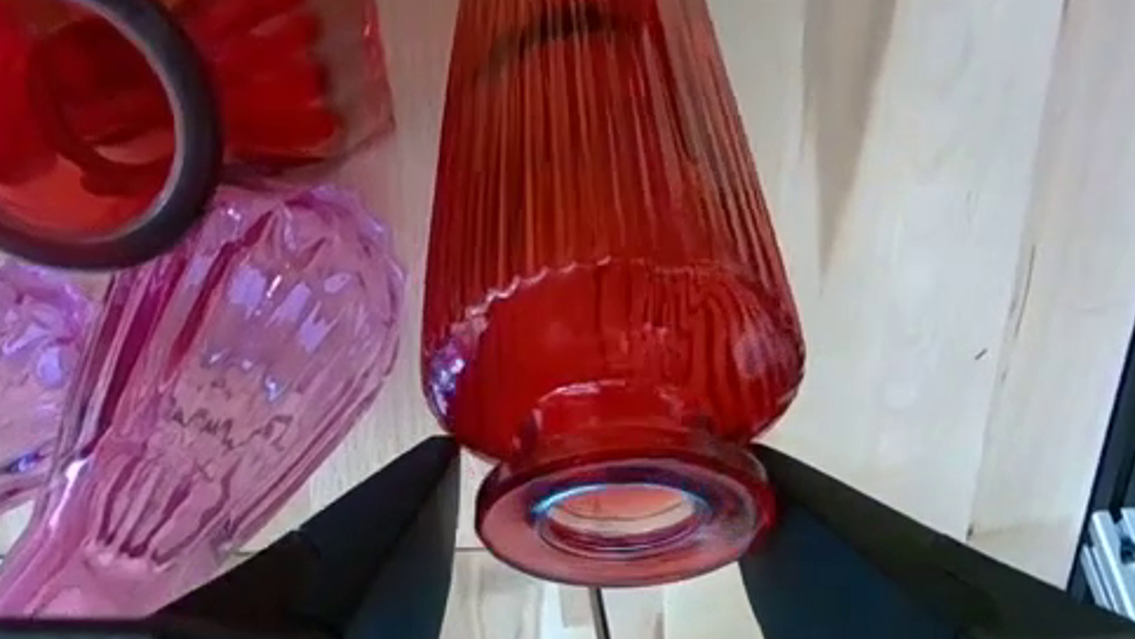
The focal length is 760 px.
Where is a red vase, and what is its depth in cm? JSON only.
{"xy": [612, 339], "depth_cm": 8.5}
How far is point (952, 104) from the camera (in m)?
0.249
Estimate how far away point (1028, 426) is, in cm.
30.1
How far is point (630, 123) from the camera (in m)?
0.102
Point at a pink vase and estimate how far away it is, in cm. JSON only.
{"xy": [262, 346], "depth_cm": 16.4}
